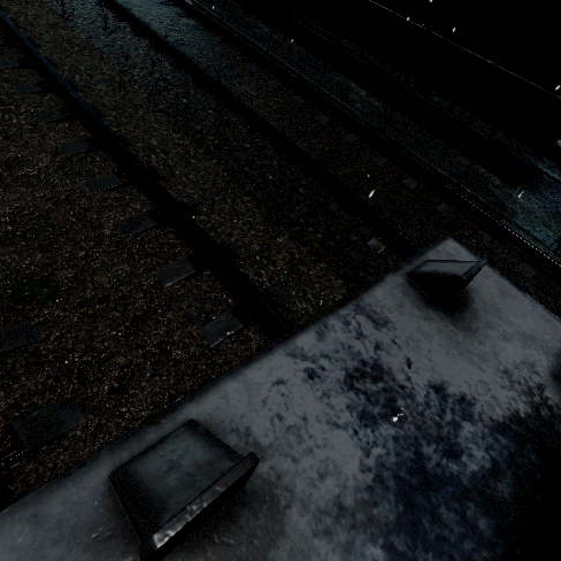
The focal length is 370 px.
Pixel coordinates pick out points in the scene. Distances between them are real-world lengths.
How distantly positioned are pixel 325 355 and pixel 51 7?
9733 millimetres

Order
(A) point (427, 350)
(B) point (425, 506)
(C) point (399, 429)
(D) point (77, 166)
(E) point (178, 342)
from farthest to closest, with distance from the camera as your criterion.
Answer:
(D) point (77, 166) → (E) point (178, 342) → (A) point (427, 350) → (C) point (399, 429) → (B) point (425, 506)

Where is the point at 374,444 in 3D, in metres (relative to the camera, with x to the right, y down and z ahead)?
(0.36, 0.62, 1.44)

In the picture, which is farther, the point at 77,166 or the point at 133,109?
the point at 133,109

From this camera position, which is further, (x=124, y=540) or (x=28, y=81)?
(x=28, y=81)

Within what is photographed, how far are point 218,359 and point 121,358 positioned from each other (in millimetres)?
732

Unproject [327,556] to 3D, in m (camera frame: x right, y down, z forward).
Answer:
(0.15, 0.83, 1.18)

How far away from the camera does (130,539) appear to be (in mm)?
1117

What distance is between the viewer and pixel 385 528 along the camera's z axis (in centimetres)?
127

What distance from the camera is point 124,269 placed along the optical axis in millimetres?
3559

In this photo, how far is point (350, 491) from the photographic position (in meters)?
1.31

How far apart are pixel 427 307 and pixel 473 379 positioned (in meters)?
0.43

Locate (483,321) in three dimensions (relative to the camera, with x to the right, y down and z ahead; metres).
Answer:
(1.17, 0.23, 2.05)

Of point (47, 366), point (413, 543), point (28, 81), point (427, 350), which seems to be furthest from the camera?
point (28, 81)

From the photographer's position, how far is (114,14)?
790 centimetres

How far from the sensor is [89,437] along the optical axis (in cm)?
262

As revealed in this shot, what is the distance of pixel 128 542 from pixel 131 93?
6.45m

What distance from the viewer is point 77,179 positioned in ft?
13.8

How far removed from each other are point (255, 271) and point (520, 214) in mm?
6324

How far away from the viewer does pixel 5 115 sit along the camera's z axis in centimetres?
464

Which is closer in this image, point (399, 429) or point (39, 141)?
point (399, 429)

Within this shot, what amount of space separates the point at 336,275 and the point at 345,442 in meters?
3.04

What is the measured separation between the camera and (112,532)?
1.12 m
